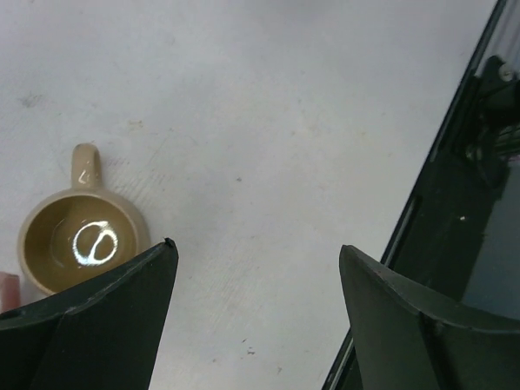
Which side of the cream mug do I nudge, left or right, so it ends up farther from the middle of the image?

Right.

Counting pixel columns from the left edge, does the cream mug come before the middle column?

Yes.

